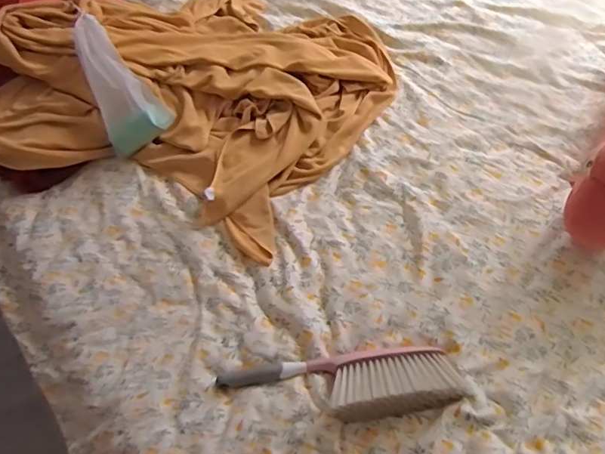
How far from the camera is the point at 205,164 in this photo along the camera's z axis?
42.86 inches

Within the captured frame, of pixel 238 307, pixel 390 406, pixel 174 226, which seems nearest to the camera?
pixel 390 406

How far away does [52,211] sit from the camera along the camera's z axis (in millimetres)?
1079

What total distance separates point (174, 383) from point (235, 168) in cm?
42.0

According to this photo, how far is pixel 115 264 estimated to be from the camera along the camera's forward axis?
1.018m

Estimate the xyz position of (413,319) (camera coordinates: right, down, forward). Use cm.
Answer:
(18.6, 15.2, 91.0)

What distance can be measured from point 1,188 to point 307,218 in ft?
2.099

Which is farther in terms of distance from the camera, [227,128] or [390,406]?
[227,128]

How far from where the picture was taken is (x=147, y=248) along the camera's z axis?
1.038 m

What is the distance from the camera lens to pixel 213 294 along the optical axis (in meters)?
0.970

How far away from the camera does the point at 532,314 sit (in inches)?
34.11

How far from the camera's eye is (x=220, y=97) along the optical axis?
1156 millimetres

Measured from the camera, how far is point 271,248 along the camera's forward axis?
3.326 ft

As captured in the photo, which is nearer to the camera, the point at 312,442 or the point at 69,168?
the point at 312,442

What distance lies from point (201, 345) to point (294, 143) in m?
0.429

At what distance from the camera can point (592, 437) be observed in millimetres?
733

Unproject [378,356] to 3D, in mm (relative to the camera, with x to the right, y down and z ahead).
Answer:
(119, 202, 863)

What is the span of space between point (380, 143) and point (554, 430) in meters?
0.604

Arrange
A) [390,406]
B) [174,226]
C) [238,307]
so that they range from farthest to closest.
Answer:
[174,226] > [238,307] > [390,406]

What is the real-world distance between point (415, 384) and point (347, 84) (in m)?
0.655

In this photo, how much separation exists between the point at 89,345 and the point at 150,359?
116mm

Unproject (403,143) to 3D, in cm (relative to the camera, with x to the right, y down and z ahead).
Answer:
(21.0, -17.4, 110.7)

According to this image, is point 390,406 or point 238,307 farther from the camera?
point 238,307
